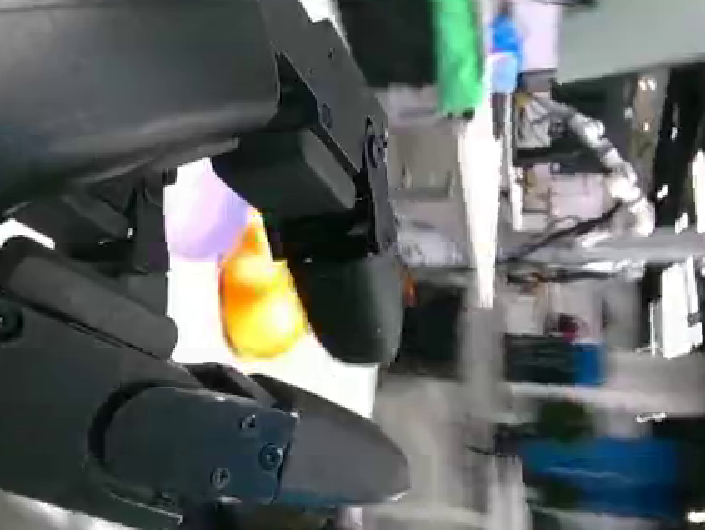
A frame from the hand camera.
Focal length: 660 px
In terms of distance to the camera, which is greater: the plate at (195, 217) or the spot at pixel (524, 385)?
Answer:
The spot at pixel (524, 385).
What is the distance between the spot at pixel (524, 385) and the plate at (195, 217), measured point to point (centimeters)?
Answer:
Approx. 469 centimetres.
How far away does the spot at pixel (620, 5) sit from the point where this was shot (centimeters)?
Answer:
Approx. 145 centimetres.
